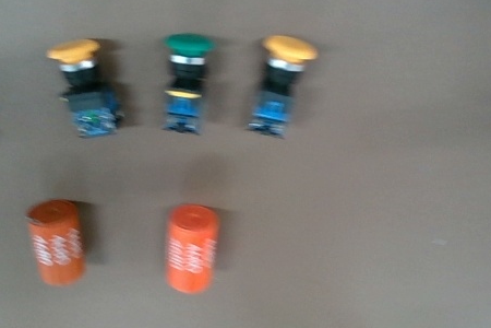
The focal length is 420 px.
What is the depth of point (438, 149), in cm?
40.0
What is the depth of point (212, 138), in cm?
40.3
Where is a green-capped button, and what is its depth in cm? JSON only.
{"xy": [189, 45], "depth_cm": 33.4}
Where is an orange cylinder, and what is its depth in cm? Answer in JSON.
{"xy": [52, 220], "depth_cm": 41.6}
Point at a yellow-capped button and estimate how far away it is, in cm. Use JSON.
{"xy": [292, 50], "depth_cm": 32.6}
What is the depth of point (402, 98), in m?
0.377
